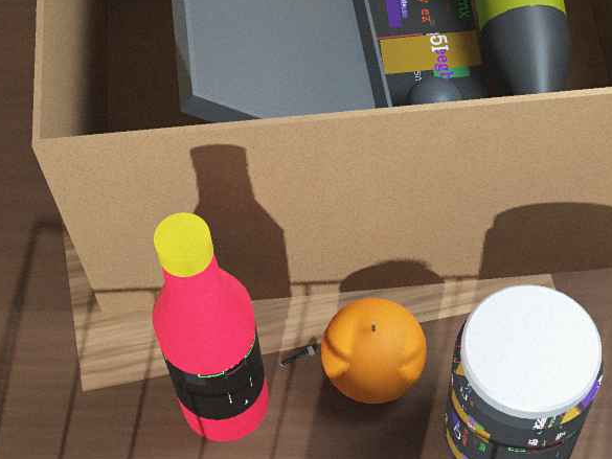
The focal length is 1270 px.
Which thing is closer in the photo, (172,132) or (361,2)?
(172,132)

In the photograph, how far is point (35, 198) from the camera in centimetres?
96.0

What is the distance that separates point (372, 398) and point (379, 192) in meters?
0.14

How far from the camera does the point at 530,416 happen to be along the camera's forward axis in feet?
2.36

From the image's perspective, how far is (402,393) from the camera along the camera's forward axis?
0.84 metres

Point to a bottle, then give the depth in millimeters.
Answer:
(207, 334), 725 millimeters

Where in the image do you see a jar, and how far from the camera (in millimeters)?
(521, 384), 718 millimeters

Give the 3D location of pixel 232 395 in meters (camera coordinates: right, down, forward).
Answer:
(-0.046, 0.104, 0.794)

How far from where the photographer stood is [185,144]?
729 mm

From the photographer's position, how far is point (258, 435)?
0.86 metres

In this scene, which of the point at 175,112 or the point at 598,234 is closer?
the point at 598,234

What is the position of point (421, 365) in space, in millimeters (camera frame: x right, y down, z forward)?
(76, 90, 835)

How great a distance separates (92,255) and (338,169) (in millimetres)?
182

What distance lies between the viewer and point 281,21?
34.50 inches

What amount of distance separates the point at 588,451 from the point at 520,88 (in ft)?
0.81

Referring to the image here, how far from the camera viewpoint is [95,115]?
930mm

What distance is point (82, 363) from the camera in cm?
89.1

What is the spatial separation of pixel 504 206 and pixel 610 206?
72 millimetres

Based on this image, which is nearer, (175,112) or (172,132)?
(172,132)
